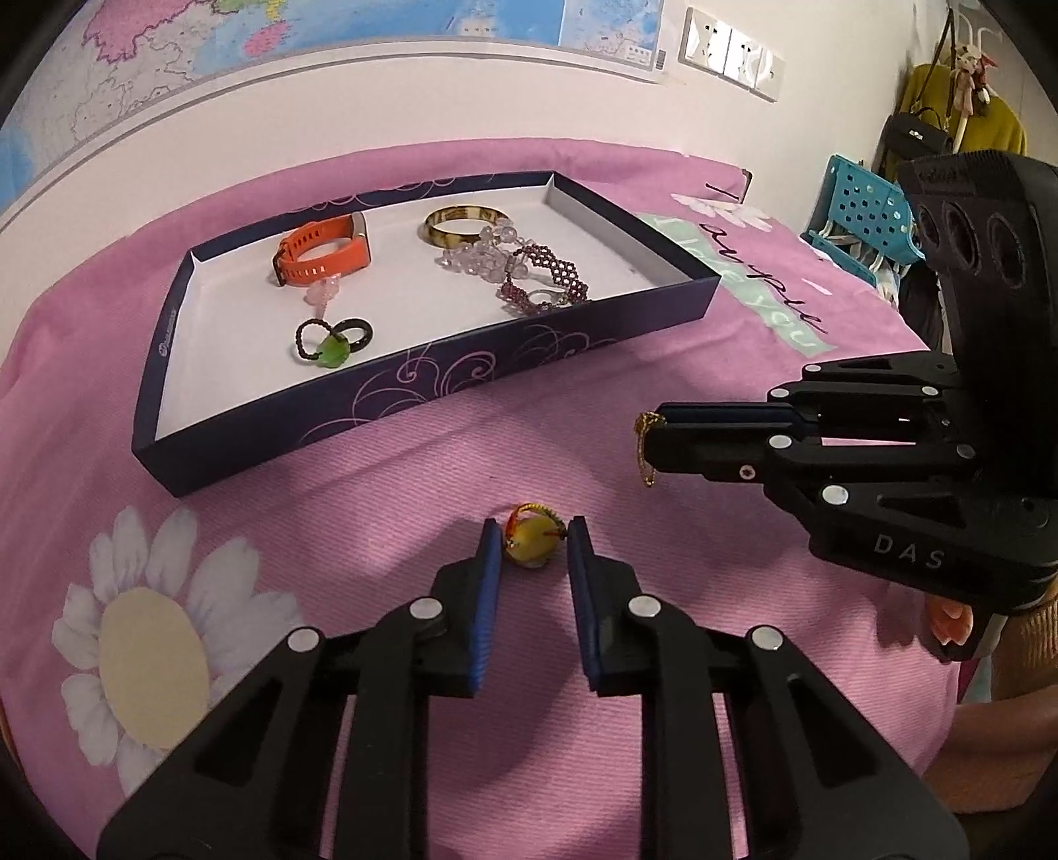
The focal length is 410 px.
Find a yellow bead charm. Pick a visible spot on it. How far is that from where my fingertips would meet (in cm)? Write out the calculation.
Where the fingertips would meet: pixel (531, 533), depth ≈ 13.1 cm
Yellow bead charm: pixel (528, 548), depth ≈ 12.0 cm
Forward = object depth - fingertip depth = 12.0 - 13.1 = -1.1 cm
Right of the fingertips ≈ -0.1 cm
Down from the fingertips ≈ 0.2 cm
Total distance = √(forward² + right² + down²) = √((-1.1)² + (-0.1)² + 0.2²) = 1.1 cm
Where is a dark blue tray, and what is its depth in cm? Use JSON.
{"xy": [371, 417], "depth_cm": 15.1}
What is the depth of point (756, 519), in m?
0.143
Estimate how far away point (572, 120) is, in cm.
35.5
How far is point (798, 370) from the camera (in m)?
0.212
